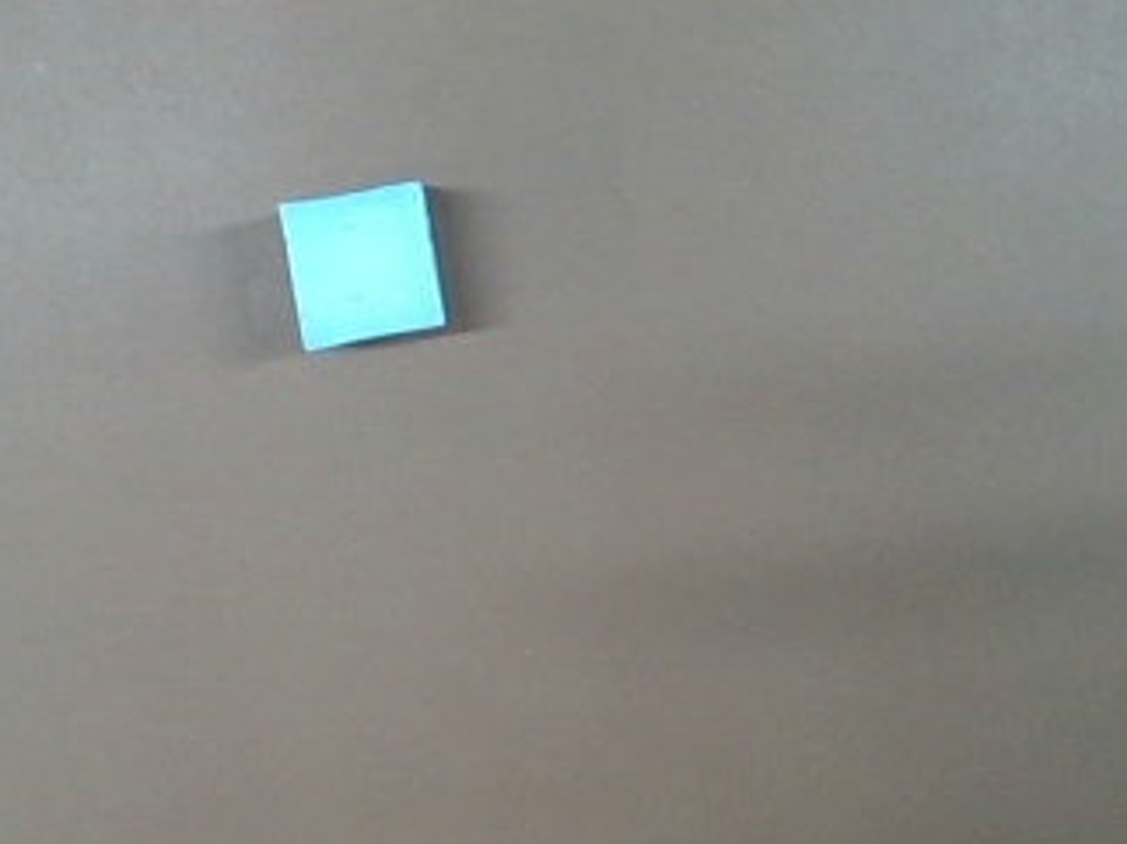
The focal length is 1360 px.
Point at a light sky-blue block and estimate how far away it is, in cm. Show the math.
Pixel: (365, 267)
Opposite edges: (291, 278), (435, 253)
Size in the image = √((435 - 291)² + (278 - 253)²) = 146 px
True size ≈ 6.0 cm
Distance = focal length × true size / size in the image = 1360 × 6.0 / 146 = 55.9 cm
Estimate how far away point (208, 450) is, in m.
0.631
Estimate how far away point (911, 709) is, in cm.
64.2
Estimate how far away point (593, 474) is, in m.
0.627
